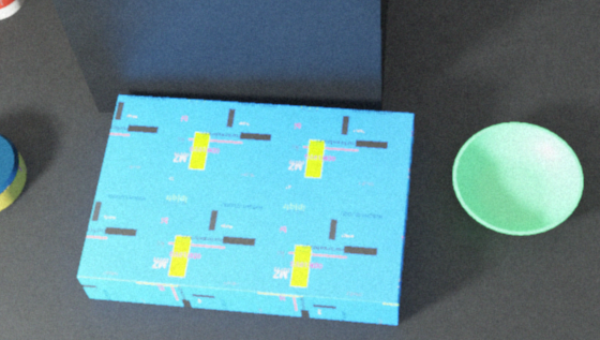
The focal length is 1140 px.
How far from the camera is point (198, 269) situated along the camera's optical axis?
105.1 centimetres

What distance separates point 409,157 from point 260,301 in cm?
20.0

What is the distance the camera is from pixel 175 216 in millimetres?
1080

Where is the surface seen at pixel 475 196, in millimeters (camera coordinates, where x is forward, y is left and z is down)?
(1117, -172, 26)

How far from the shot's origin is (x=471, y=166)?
112.8cm

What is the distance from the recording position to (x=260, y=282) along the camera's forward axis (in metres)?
1.040

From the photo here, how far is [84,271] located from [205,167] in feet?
0.505

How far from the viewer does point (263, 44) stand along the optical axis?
1074 millimetres

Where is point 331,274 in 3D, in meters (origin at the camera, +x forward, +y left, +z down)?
(1.039, -0.029, 0.095)

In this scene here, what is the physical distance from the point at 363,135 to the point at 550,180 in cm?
19.0

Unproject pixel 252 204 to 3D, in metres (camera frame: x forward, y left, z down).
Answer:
(1.081, 0.045, 0.033)

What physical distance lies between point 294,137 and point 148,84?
0.162 metres

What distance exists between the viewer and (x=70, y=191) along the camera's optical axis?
1.161 meters

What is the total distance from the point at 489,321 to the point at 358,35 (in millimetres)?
292

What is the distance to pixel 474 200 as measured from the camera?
111.4 centimetres

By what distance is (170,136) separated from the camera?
112.4 cm

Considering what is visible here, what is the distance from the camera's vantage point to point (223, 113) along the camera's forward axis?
1.133 m
